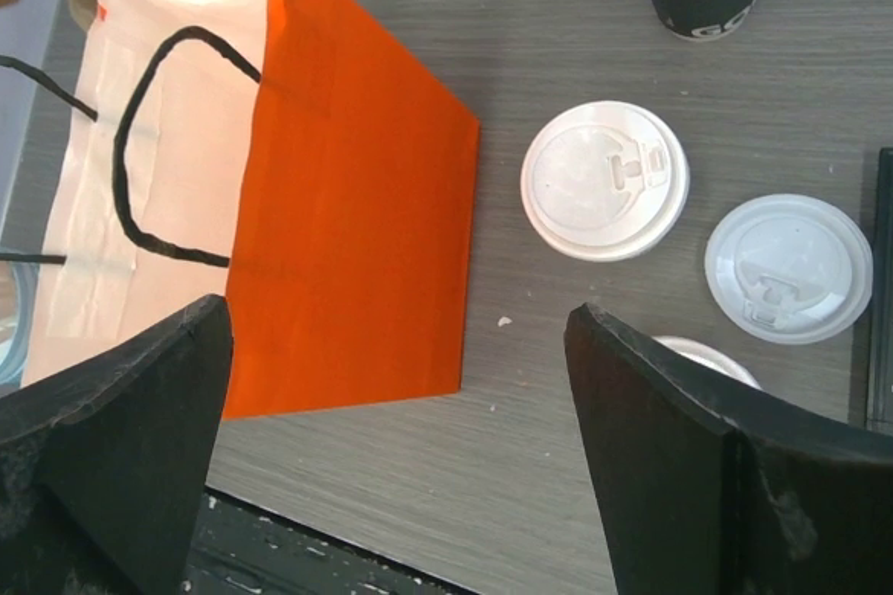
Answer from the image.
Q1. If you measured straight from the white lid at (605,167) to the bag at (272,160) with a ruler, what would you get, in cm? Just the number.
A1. 18.2

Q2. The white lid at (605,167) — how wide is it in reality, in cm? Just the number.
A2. 8.8

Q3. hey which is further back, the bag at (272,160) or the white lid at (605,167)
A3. white lid

